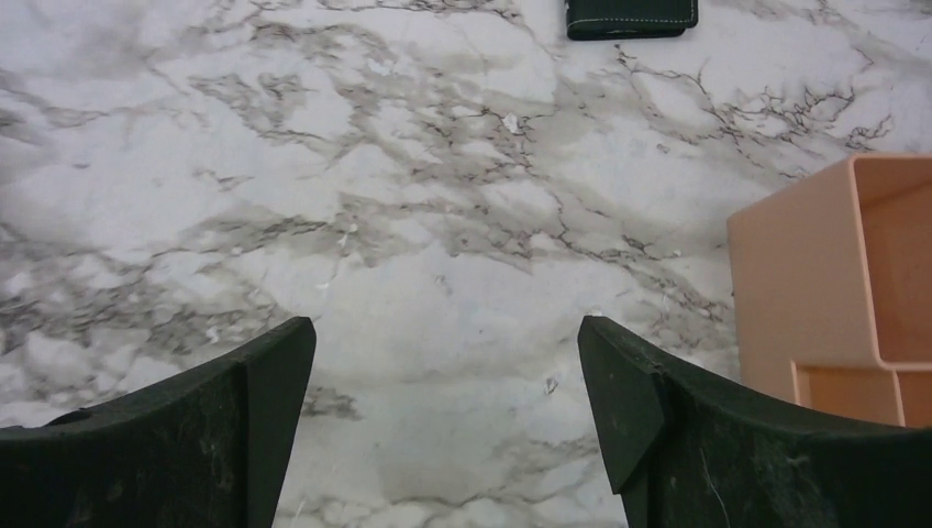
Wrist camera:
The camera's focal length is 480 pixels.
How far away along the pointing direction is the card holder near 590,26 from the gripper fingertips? around 20.8 centimeters
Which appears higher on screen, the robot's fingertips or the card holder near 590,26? the card holder near 590,26
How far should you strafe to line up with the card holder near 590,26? right: 8.1 centimeters
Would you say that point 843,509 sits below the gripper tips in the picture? yes
